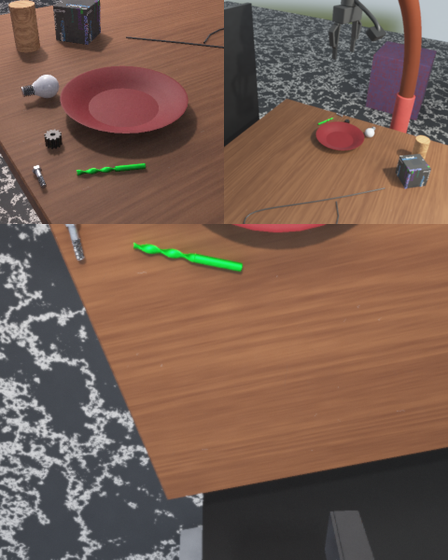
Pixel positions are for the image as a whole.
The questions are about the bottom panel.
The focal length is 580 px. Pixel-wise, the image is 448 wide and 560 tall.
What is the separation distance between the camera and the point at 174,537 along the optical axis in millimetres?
1694

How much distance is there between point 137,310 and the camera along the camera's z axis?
45.1 cm

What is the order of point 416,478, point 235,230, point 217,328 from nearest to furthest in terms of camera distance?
point 235,230 → point 217,328 → point 416,478

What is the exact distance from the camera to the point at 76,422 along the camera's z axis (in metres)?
1.436

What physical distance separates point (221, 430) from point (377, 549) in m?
0.275

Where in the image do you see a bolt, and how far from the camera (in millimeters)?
[76, 241], 410 millimeters

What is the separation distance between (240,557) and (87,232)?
0.447m

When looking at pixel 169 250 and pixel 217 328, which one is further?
pixel 217 328

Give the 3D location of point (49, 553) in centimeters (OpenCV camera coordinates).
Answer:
(-51.3, 47.4, 172.4)

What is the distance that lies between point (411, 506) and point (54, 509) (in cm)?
116.0

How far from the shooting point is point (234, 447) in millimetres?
536

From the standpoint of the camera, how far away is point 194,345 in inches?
18.53

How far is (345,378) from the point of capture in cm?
49.2

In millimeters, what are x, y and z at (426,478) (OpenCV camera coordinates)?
(259, 110, 736)

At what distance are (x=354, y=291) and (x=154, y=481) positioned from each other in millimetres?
1197

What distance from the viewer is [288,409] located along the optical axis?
511 millimetres

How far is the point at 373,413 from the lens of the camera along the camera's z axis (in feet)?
1.692

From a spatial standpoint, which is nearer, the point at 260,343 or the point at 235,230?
the point at 235,230
